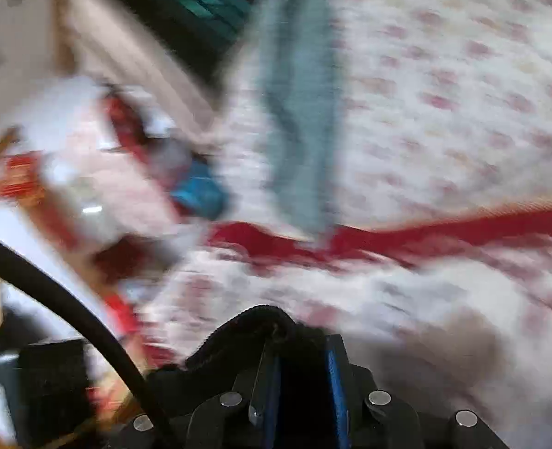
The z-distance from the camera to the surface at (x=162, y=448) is 56 millimetres.
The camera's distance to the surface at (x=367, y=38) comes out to 380 millimetres.
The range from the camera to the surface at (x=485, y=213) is 298 millimetres.
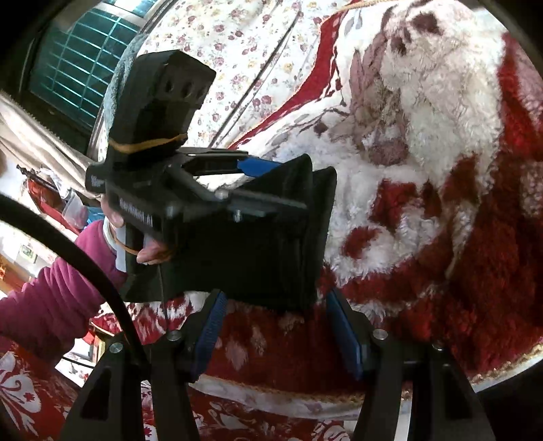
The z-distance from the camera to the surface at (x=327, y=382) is 99 millimetres.
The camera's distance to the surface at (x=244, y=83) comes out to 467 millimetres.
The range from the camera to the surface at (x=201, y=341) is 77 millimetres.
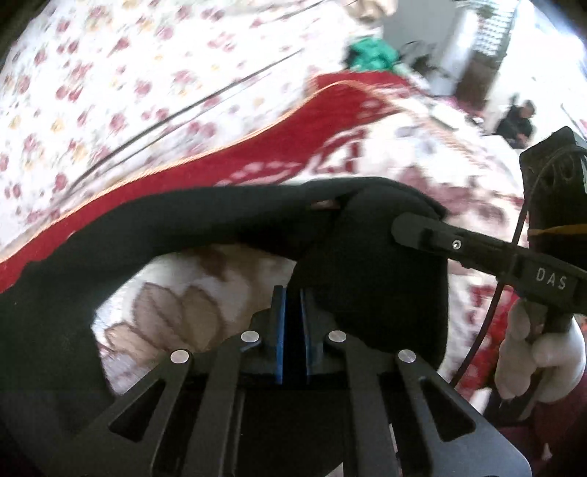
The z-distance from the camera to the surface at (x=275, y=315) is 93 millimetres.
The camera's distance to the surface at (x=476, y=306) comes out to 207 millimetres.
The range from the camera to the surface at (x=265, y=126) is 368 millimetres.
